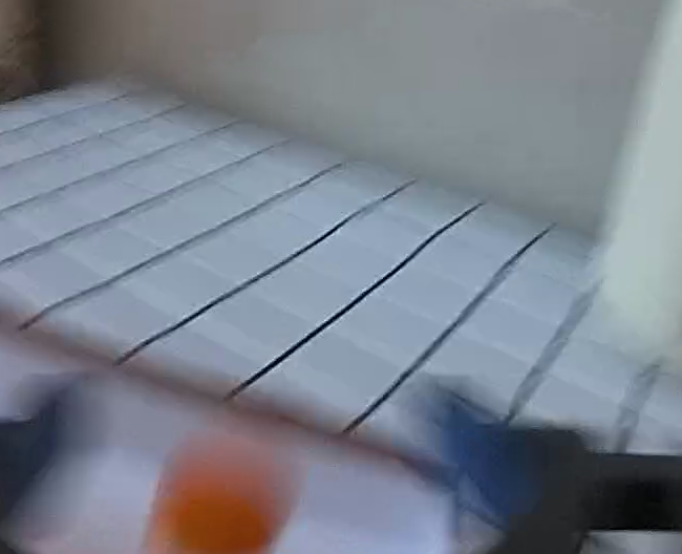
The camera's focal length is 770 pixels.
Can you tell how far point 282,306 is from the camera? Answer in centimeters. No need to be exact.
Point 282,306 sits about 37 centimeters away.
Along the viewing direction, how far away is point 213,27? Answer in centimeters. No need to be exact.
57 centimeters, roughly.
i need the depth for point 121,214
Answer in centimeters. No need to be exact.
Estimated at 42 centimeters.
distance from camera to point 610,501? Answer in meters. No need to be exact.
It's about 0.08 meters away.
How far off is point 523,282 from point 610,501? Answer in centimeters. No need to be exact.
Straight line: 34 centimeters.
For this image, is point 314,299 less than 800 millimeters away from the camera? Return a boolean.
True
